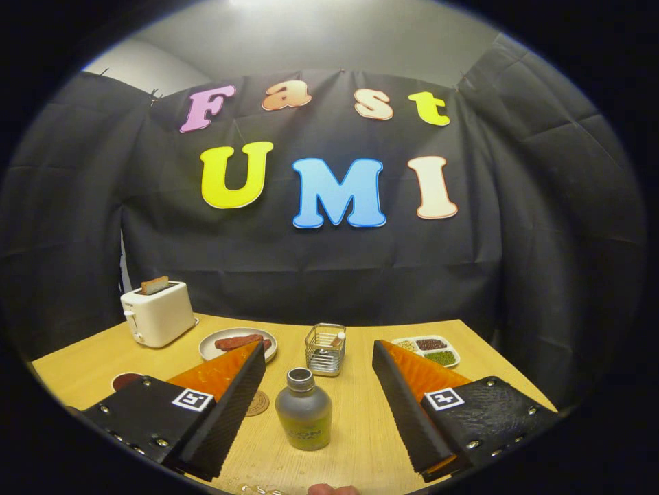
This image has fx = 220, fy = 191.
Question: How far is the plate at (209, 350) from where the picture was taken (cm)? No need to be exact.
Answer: 44 centimeters.

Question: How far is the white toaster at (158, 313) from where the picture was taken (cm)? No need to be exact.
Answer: 45 centimeters.

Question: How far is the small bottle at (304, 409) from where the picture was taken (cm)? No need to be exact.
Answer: 17 centimeters.

